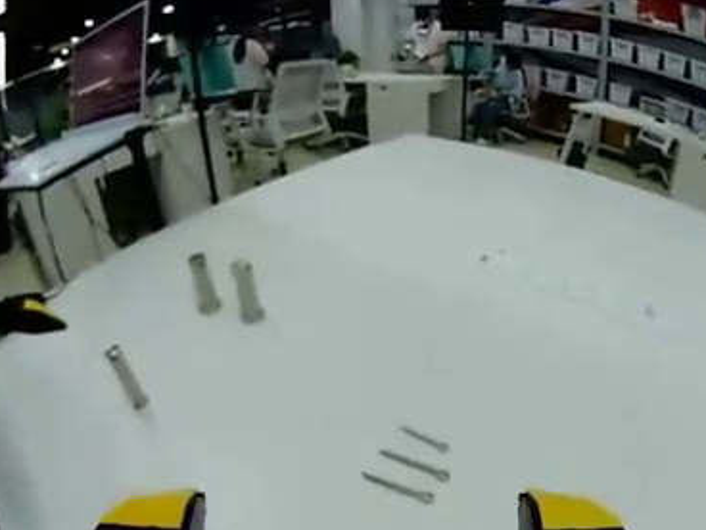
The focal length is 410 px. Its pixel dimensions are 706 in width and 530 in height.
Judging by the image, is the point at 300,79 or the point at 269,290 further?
the point at 300,79

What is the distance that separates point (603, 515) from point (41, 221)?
7.268ft

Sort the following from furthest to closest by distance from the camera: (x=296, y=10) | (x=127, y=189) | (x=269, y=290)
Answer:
(x=296, y=10) > (x=127, y=189) > (x=269, y=290)

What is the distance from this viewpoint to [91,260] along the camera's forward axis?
1.81 metres

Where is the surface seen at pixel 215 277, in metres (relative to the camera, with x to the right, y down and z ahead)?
(-0.171, 0.013, 0.490)

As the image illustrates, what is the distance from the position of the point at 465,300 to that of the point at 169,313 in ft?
1.08

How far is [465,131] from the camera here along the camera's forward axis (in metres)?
3.76

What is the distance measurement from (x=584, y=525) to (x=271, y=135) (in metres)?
2.50

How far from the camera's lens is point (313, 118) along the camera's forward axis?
2.56 meters

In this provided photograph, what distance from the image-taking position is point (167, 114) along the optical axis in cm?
228.5

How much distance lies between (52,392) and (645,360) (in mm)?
602

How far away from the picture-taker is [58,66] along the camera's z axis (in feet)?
12.97

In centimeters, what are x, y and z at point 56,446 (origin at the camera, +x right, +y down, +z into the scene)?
(-26.3, 15.0, 26.1)

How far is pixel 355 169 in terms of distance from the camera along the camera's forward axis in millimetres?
845

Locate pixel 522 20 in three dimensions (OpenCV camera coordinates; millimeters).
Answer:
(2037, -3060, 4023)

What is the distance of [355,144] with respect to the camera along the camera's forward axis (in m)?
3.93

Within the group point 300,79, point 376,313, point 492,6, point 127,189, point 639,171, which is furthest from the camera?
point 639,171

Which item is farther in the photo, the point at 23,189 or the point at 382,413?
the point at 23,189

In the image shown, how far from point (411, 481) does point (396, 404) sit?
7.0 cm

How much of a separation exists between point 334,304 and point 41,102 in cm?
578.4

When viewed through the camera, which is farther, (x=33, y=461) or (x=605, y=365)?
(x=605, y=365)

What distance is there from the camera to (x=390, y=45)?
522.0 cm

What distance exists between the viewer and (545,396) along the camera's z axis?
0.974ft
